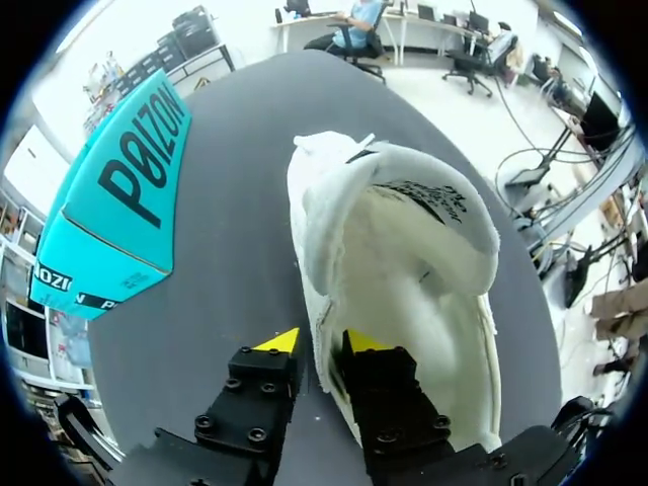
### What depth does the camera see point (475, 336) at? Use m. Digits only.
0.116

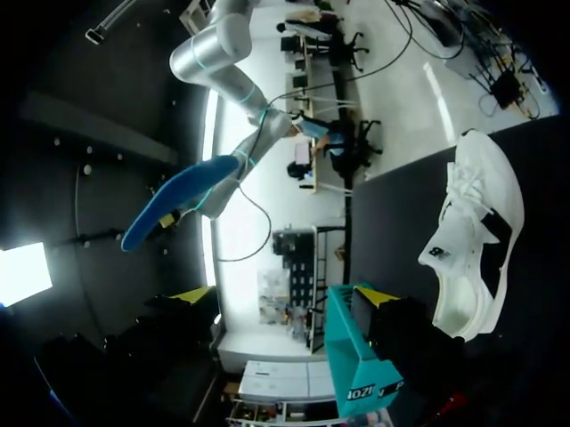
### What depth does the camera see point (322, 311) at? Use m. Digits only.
2.566

